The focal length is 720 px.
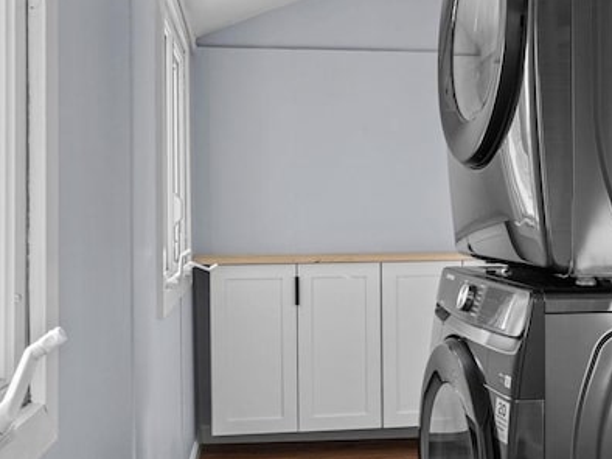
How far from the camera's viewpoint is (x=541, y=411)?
1.13 metres

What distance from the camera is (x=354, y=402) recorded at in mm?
3696

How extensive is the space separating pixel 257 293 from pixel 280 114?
3.40 feet

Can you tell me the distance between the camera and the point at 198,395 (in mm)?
3869

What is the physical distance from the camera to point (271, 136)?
4052mm

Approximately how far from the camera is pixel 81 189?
1.31m

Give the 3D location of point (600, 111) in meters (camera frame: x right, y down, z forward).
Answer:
(0.48, -0.19, 1.14)

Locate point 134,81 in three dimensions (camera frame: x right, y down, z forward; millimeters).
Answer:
(-436, -377, 1880)

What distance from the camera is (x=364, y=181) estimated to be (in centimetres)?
409

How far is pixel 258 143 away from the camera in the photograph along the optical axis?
405 centimetres

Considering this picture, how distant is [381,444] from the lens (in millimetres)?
3785

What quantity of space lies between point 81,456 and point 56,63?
67cm

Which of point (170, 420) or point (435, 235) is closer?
point (170, 420)

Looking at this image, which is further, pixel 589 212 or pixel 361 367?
pixel 361 367

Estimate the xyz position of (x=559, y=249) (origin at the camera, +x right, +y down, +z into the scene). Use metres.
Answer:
(0.41, 0.03, 1.13)

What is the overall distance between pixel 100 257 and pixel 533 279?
833mm

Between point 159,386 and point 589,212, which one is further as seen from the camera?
point 159,386

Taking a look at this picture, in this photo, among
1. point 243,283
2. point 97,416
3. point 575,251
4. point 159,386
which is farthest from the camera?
point 243,283

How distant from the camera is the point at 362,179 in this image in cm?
409

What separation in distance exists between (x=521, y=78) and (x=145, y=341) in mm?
1299

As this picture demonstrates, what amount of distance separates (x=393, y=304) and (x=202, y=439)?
1.22m

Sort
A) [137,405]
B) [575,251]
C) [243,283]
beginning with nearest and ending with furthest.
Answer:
[575,251] < [137,405] < [243,283]

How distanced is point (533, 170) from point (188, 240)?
111 inches
